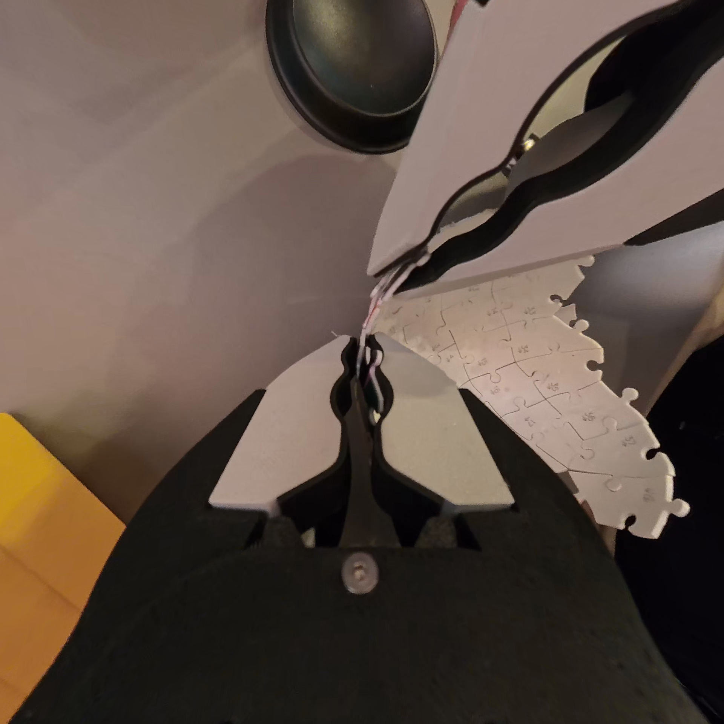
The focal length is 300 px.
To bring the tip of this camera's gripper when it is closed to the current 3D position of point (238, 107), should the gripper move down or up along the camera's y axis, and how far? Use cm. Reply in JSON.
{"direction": "up", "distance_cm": 10.8}

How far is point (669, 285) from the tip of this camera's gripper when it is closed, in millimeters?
275

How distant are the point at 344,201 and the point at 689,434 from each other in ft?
1.092

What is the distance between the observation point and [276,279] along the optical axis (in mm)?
154

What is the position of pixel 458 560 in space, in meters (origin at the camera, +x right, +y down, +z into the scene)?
(0.016, 0.033, 0.050)

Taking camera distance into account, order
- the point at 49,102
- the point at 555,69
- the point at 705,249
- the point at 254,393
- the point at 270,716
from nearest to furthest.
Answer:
1. the point at 270,716
2. the point at 555,69
3. the point at 254,393
4. the point at 49,102
5. the point at 705,249

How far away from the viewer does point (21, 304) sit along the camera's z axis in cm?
12.4

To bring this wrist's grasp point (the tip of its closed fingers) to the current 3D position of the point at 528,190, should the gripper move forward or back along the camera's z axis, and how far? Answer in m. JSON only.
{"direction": "back", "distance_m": 0.064}

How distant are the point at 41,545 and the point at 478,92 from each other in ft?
0.577

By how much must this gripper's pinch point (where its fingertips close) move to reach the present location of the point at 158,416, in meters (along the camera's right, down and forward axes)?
(-0.097, 0.036, 0.001)

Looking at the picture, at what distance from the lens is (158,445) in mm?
145

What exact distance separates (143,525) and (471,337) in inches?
6.32

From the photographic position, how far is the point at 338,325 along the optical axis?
166 millimetres

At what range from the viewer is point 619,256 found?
0.741 ft

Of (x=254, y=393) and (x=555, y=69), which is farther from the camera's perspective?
(x=254, y=393)

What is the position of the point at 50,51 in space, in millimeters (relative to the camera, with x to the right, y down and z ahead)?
(-122, -122, 119)

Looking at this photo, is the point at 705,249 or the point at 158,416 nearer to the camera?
the point at 158,416

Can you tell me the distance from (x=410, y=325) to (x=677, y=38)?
0.395ft

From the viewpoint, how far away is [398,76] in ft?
0.491

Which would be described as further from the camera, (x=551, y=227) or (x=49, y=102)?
(x=49, y=102)

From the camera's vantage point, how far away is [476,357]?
6.87 inches

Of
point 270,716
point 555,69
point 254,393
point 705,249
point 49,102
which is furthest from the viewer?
point 705,249

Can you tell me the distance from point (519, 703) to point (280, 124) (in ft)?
0.659

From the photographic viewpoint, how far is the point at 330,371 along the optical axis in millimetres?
101

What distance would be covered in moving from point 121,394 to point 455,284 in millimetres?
151

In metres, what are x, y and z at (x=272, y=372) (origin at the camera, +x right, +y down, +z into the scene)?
(-0.046, 0.006, 0.158)

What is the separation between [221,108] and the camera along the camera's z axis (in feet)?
0.457
